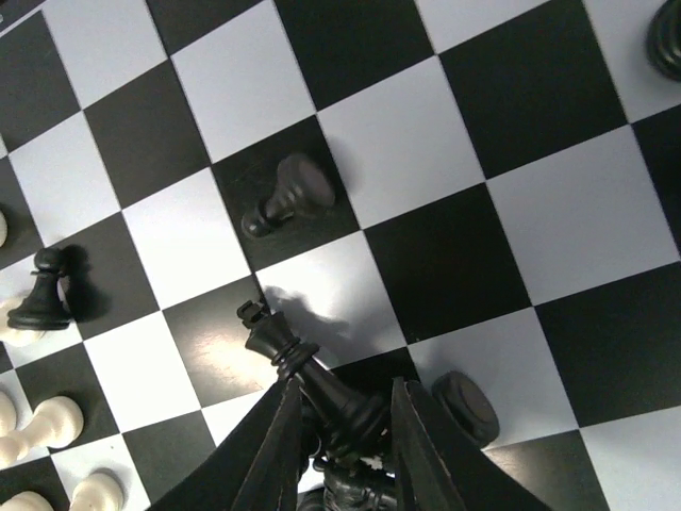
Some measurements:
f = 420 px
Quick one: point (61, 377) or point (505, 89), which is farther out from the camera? That would be point (61, 377).
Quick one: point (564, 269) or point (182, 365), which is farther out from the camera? That would be point (182, 365).
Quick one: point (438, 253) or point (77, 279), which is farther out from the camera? That would be point (77, 279).
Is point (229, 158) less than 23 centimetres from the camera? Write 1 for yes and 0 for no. 1
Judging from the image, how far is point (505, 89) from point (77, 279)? It's about 13.2 centimetres.
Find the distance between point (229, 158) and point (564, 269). Looks like 8.8 centimetres.
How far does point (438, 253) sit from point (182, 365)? roughly 8.1 centimetres
